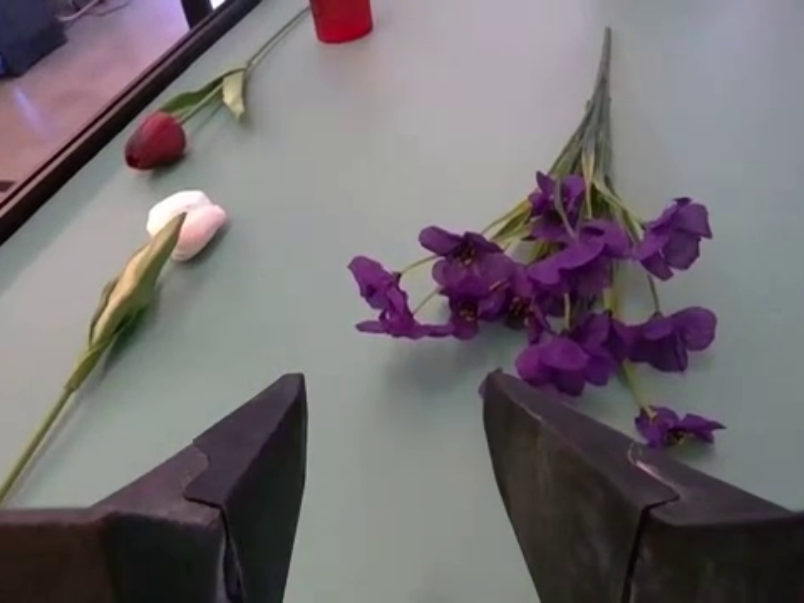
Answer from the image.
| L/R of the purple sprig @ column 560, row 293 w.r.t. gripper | right |
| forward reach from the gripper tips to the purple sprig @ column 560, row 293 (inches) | 3.8 |
